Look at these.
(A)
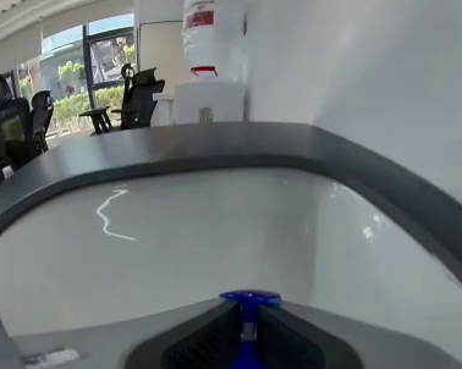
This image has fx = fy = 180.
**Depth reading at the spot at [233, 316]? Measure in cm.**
8.5 centimeters.

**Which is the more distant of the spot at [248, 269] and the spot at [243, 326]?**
The spot at [248, 269].

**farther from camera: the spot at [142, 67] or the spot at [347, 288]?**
The spot at [142, 67].

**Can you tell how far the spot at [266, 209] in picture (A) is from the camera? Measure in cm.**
16.6 centimeters.

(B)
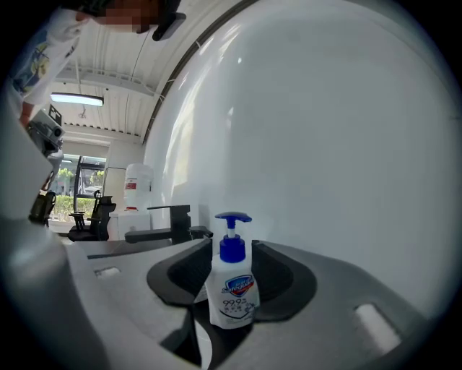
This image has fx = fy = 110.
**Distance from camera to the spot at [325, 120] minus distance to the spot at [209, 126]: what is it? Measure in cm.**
-18.8 centimeters.

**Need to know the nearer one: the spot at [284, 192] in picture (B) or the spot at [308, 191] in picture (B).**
The spot at [308, 191] in picture (B).

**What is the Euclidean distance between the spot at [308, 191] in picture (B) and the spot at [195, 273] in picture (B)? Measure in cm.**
15.5 centimeters.

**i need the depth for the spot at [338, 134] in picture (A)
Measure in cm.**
28.2 centimeters.

